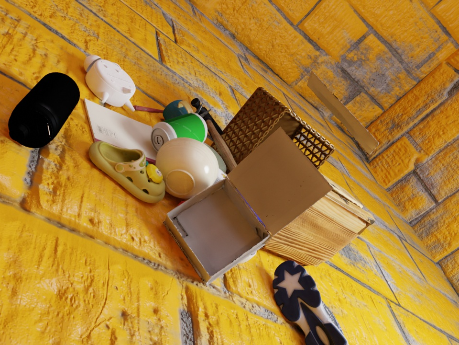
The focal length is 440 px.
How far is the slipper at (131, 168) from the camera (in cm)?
93.6
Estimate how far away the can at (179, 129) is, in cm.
112.4
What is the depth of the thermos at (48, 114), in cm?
83.6
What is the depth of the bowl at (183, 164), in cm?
99.9
